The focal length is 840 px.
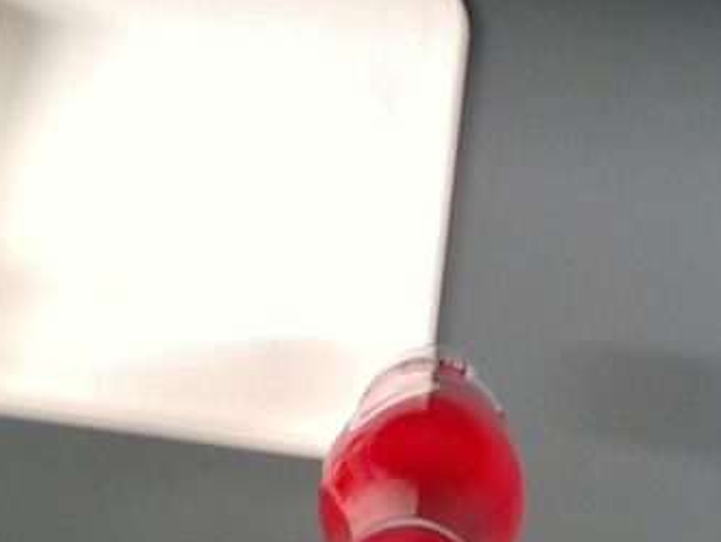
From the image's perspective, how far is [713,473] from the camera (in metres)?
0.450

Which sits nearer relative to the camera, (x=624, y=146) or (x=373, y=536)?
(x=373, y=536)

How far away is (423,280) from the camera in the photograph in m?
0.457

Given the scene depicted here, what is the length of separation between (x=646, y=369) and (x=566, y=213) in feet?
0.322

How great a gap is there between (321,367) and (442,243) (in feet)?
0.322

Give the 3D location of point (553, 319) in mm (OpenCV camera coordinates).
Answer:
(106, 27, 451)

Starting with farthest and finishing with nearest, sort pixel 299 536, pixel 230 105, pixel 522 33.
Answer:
pixel 299 536 > pixel 230 105 > pixel 522 33

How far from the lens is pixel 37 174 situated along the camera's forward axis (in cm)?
48.2

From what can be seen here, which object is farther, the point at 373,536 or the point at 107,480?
the point at 107,480

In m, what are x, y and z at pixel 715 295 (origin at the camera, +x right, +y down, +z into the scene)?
(0.192, 0.013, 0.435)

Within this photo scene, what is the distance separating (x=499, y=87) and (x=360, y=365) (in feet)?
0.550

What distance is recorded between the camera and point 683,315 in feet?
1.442

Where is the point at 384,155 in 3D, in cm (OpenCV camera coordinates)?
(1.4, -6.1, 45.0)

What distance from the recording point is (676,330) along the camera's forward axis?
1.448 ft

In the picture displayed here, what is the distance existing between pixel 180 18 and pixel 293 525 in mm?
289

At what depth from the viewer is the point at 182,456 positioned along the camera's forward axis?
49.7 cm

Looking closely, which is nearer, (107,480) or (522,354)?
(522,354)

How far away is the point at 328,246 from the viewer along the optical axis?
46.2cm

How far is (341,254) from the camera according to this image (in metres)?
0.462

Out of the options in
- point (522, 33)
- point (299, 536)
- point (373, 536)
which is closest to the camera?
point (373, 536)

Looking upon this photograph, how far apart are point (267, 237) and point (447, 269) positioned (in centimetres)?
10.0

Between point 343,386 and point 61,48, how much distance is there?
0.234 metres

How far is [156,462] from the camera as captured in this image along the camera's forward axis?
0.500 meters
